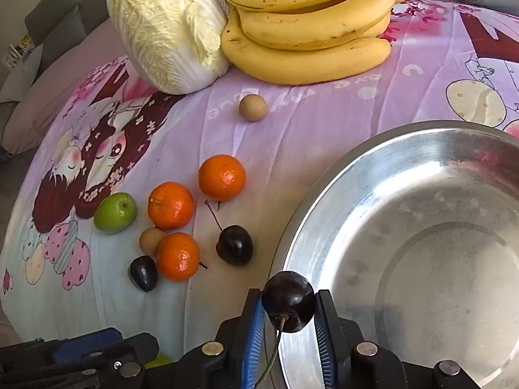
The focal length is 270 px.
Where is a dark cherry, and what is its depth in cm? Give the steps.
Location: (289, 293)
Edges: (275, 273), (303, 327)
Span in the image = √((303 − 275)² + (327 − 273)²) = 61 px
True span ≈ 2.6 cm
Depth = focal length × true span / span in the image = 270 × 2.6 / 61 = 11.5 cm
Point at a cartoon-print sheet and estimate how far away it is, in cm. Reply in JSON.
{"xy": [105, 122], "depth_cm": 31.6}
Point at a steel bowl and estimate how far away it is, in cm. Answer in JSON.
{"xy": [442, 235], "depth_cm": 16.0}
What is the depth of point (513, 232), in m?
0.142
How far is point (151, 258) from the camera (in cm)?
20.7
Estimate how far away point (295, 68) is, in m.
0.225
